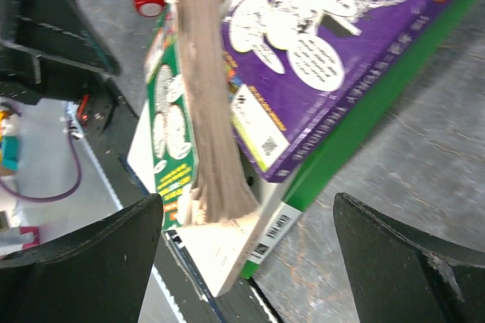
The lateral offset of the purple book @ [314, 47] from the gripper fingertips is 4 cm right.
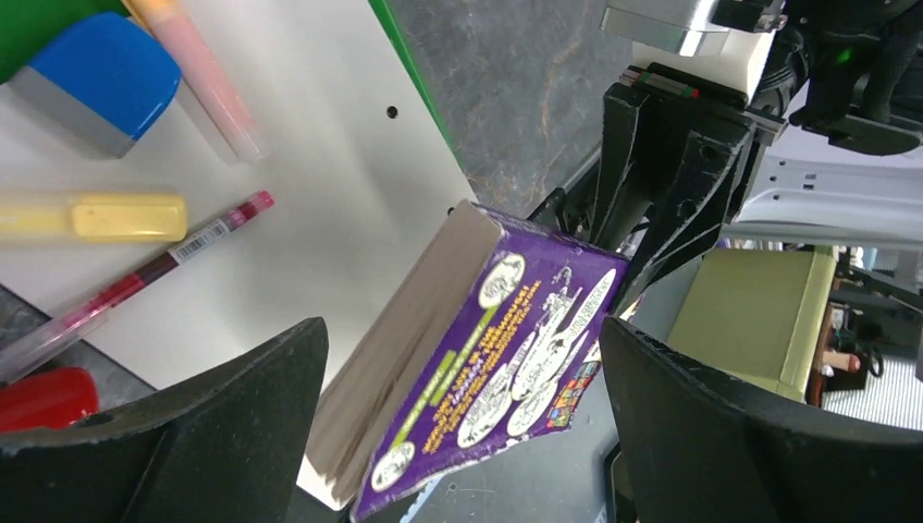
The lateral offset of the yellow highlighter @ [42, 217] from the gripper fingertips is 18 cm left.
